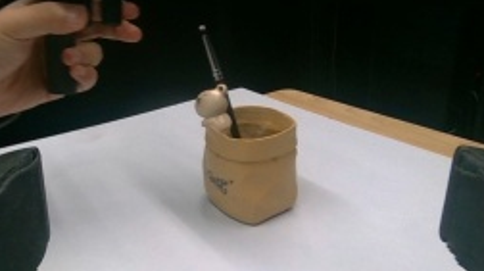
longest dimension the tan sack-shaped pot @ (248, 162)
Answer:
approx. 11 cm
Before I do anything, I need to know how wide the tan sack-shaped pot @ (248, 162) is.
Answer:
approx. 7 cm
Camera-to-tan sack-shaped pot @ (248, 162) range?
Answer:
approx. 32 cm
